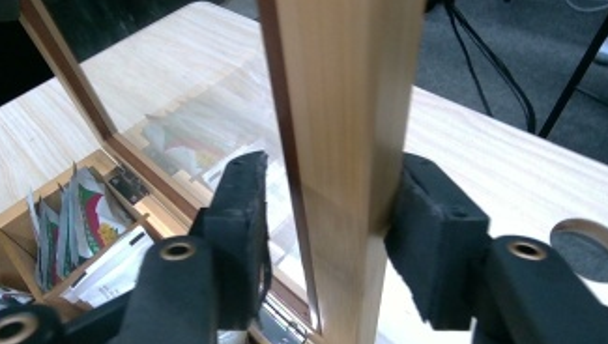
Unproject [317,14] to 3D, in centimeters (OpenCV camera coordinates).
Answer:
(0.2, -2.2, 5.6)

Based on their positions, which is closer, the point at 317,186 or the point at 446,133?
the point at 317,186

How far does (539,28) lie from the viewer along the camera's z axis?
4.983 ft

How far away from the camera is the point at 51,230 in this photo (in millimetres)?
251

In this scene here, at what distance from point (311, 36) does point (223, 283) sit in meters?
0.044

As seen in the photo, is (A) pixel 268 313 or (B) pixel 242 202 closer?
(B) pixel 242 202

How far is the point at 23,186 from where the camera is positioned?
37.2 cm

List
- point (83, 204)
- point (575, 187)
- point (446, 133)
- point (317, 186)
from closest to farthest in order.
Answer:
point (317, 186)
point (83, 204)
point (575, 187)
point (446, 133)

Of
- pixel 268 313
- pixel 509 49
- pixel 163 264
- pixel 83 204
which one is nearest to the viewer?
pixel 163 264

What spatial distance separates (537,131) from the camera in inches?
47.44

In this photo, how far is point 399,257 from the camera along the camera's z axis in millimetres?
89

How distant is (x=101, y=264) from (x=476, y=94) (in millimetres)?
1322

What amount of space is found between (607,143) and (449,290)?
1.365m

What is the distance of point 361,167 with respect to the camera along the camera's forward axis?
7.4 centimetres

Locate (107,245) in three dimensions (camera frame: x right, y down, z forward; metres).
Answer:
(-0.114, 0.043, 0.233)

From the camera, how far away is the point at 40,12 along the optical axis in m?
0.210

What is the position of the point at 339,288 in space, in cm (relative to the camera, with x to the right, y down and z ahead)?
(1.0, 3.4, 12.1)

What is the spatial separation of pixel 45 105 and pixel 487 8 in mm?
1683

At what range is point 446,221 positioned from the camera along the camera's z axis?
0.238 feet

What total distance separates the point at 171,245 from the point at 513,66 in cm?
156.5

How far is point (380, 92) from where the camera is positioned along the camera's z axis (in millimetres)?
62

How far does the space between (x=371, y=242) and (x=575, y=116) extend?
4.600 feet

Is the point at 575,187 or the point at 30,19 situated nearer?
the point at 30,19
